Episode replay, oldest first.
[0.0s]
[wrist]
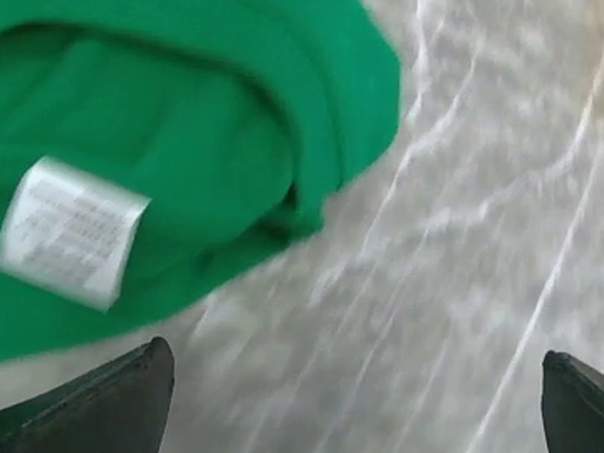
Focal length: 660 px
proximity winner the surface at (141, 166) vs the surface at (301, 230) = surface at (141, 166)
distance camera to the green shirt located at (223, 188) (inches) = 7.1
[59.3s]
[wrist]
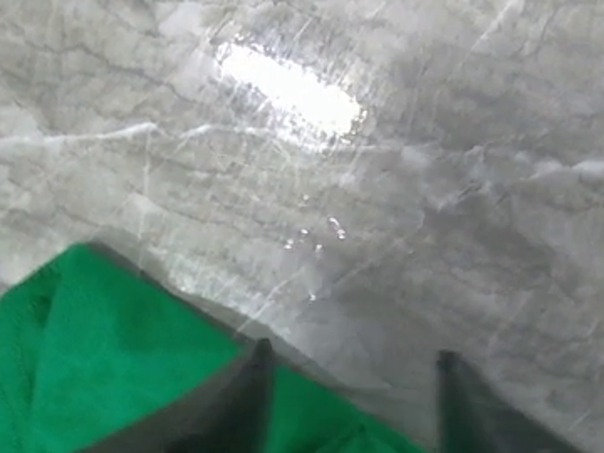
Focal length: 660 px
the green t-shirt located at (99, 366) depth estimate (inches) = 6.9
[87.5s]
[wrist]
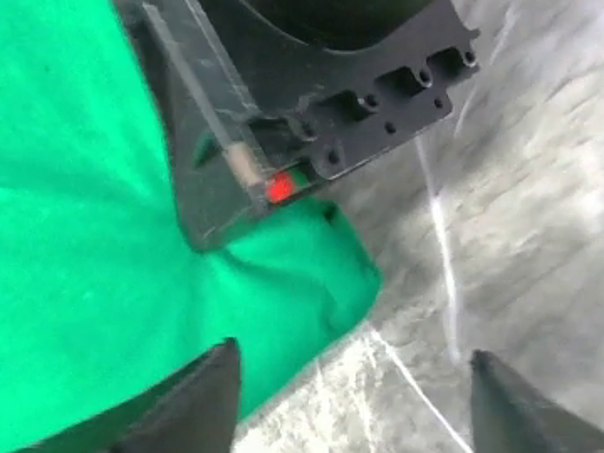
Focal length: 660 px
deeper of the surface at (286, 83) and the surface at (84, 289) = surface at (84, 289)
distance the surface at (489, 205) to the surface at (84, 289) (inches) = 5.6
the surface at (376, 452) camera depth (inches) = 9.0
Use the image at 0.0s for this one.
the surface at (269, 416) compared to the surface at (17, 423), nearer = surface at (17, 423)
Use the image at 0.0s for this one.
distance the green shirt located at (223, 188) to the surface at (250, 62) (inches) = 1.3
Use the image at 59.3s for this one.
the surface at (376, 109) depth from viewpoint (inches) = 7.0
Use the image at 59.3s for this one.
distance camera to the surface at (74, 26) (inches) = 7.4
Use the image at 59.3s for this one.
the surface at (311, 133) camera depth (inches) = 7.2
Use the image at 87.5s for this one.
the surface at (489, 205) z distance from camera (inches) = 8.6
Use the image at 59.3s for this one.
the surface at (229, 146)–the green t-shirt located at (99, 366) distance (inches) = 2.7
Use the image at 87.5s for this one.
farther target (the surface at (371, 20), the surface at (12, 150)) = surface at (12, 150)
